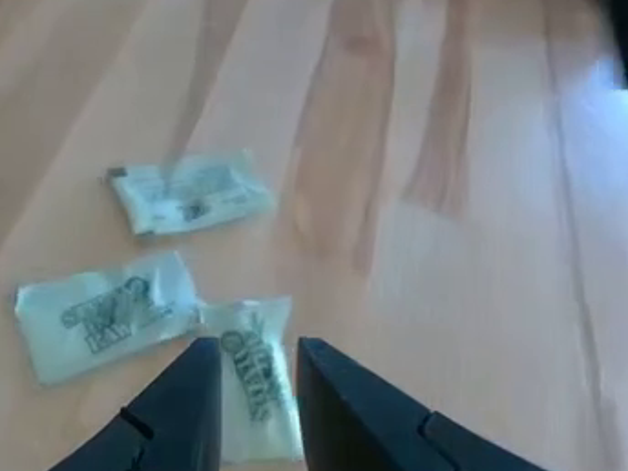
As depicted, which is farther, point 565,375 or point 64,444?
point 565,375

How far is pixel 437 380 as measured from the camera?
22.9cm

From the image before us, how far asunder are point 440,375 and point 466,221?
0.271 feet

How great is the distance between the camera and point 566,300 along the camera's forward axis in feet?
0.918

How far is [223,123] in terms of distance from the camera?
0.864ft

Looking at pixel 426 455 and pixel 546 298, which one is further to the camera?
pixel 546 298

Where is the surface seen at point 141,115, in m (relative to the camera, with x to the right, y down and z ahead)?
(-0.074, -0.051, 0.248)

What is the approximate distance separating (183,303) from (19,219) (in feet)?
0.216

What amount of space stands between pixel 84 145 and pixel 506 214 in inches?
7.66

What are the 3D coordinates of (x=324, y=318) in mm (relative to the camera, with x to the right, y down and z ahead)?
(3, 31, 225)

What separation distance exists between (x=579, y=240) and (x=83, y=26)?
0.255 m

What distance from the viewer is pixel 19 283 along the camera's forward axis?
0.605ft

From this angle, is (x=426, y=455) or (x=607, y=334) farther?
(x=607, y=334)

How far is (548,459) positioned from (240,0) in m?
0.257

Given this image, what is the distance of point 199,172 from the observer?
0.788 ft

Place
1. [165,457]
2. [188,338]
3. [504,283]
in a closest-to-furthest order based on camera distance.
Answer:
[165,457]
[188,338]
[504,283]

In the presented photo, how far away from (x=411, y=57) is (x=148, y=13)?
0.479 ft

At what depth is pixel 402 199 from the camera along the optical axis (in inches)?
10.93

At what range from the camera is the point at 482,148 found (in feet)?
1.054

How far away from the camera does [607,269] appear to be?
0.992 feet

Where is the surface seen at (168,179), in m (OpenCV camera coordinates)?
(-0.058, -0.022, 0.232)

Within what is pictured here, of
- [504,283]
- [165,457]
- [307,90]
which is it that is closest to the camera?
[165,457]

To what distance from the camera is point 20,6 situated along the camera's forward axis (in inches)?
10.17
